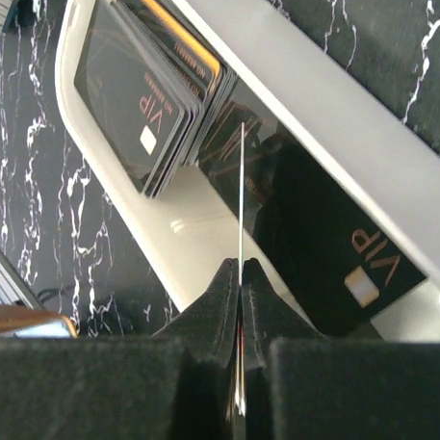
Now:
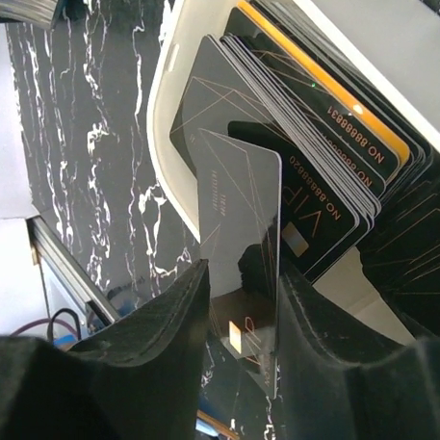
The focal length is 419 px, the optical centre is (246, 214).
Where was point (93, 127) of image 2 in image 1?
[33, 122]
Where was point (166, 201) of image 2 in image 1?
[89, 181]
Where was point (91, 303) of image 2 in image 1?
[19, 302]
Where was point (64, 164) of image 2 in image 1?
[4, 162]
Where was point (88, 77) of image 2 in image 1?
[32, 76]
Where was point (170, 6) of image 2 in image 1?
hidden
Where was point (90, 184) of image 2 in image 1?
[27, 177]
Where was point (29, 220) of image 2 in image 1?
out of view
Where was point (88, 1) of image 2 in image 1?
[36, 10]
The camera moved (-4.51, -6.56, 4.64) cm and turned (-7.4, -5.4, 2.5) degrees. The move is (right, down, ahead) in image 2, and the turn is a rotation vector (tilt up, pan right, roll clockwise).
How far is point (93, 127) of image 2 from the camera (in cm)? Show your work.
Match in image 1: (33, 122)
Lens distortion: small
Corrected for the turn = (33, 122) rotated by (7.4, 5.4, -2.5) degrees = (69, 77)
Shift in y = 77 - 127 = -50 px
Pixels from centre = 77 - 214 = -137 px
Depth = (focal length · move down - pixels from centre · move ahead) / shift = (419 · (-6.56) - (-137) · 4.64) / (-50) = (-2748.64 - (-635.68)) / (-50) = -2112.96 / (-50) = 42.3 cm
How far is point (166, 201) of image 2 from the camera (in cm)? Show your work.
Match in image 1: (89, 181)
Lens distortion: small
Corrected for the turn = (89, 181) rotated by (7.4, 5.4, -2.5) degrees = (128, 134)
Shift in y = 134 - 201 = -67 px
Pixels from centre = 134 - 214 = -80 px
Depth = (focal length · move down - pixels from centre · move ahead) / shift = (419 · (-6.56) - (-80) · 4.64) / (-67) = (-2748.64 - (-371.2)) / (-67) = -2377.44 / (-67) = 35.5 cm
